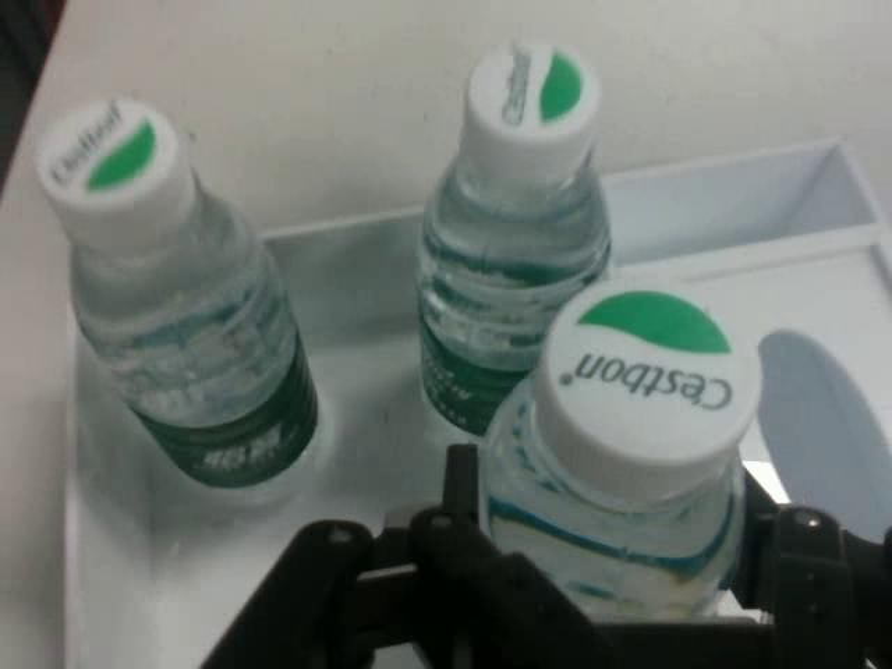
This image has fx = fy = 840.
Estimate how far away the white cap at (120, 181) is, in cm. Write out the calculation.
Physical size ≈ 3.4 cm
Endpoints: (82, 108), (153, 244)
Size in pixels = √((153 − 82)² + (244 − 108)²) = 153 px
Depth = focal length × physical size ÷ size in pixels = 840 × 3.4 ÷ 153 = 18.7 cm
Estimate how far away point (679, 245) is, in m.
0.373
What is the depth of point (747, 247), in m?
0.313
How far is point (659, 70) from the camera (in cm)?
46.1
